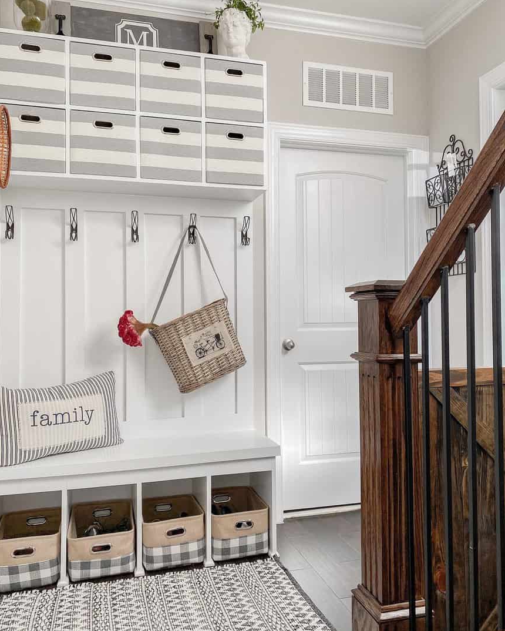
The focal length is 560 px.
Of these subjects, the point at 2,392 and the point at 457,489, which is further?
the point at 2,392

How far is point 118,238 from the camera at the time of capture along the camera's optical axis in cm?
276

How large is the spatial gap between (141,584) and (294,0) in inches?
113

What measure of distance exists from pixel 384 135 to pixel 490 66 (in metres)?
0.63

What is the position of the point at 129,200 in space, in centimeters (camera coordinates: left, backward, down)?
(61, -277, -57)

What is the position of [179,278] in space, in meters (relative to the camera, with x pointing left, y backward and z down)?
(0.37, -2.85, -0.19)

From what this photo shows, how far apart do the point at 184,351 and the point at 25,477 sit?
86 centimetres

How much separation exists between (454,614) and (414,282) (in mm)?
777

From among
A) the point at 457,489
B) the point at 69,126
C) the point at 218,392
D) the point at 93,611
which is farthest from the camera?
the point at 218,392

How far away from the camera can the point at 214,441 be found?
264cm

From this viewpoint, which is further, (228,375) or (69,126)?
(228,375)

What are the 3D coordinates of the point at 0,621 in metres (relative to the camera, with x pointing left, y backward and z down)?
(0.89, -1.98, 1.09)

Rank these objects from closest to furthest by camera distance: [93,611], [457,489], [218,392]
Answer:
[457,489] < [93,611] < [218,392]

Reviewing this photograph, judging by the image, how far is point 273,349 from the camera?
2968mm

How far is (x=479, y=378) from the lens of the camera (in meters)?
1.47

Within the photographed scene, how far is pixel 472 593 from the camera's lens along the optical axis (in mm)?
1039

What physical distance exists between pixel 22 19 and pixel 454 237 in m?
2.31

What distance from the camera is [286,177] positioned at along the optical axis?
3.08 m

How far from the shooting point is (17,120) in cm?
235

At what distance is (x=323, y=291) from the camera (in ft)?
10.3

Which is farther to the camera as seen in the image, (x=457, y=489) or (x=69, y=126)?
(x=69, y=126)

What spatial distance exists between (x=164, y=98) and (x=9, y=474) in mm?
1734

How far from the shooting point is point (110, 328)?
9.01 ft
